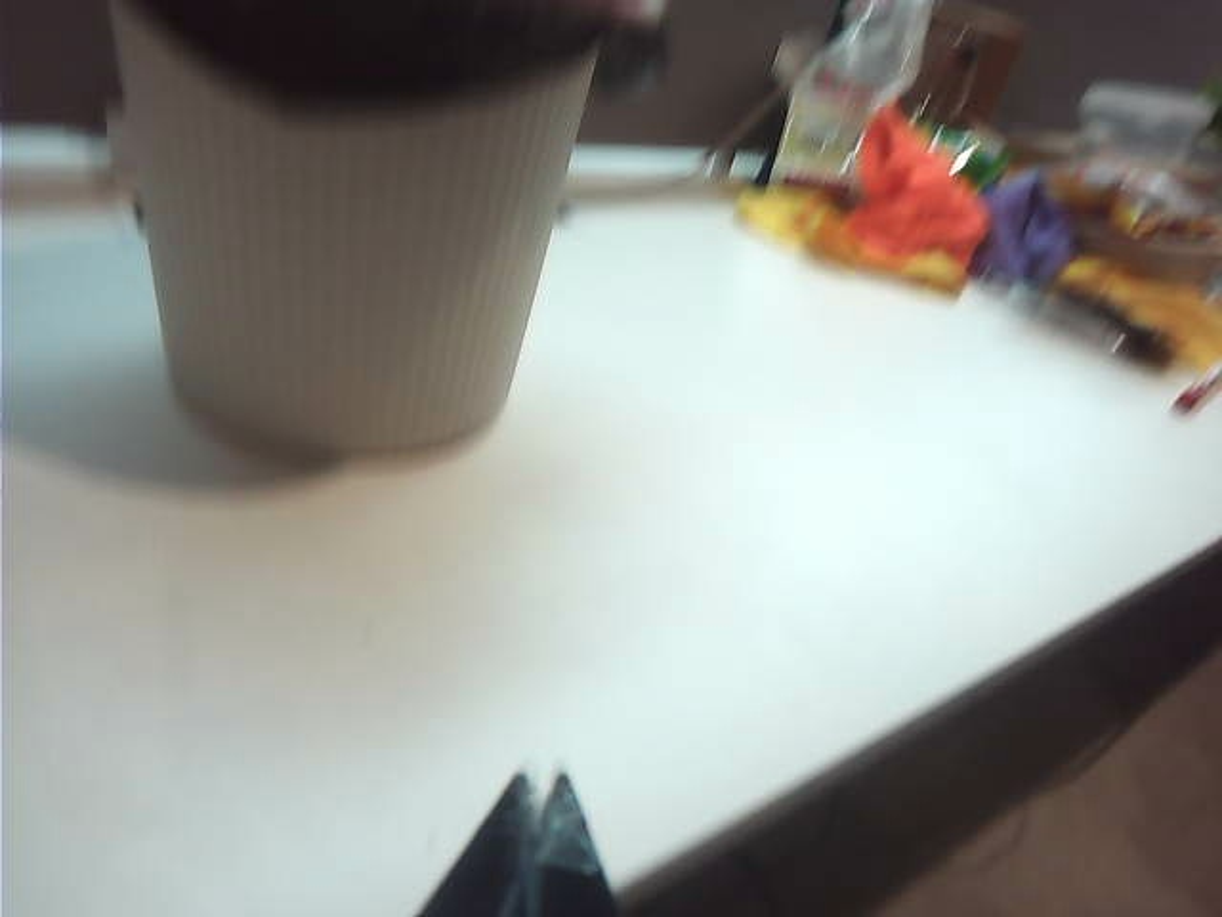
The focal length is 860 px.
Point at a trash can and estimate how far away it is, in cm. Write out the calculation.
Pixel: (350, 243)
Edge pixels: (145, 220), (545, 249)
Apparent size = sqrt((545 - 145)**2 + (249 - 220)**2) = 401 px
Physical size ~ 18.7 cm
Distance from the camera = focal length * physical size / apparent size = 860 * 18.7 / 401 = 40.1 cm
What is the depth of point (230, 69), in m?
0.324
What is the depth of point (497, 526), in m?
0.446
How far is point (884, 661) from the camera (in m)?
0.430
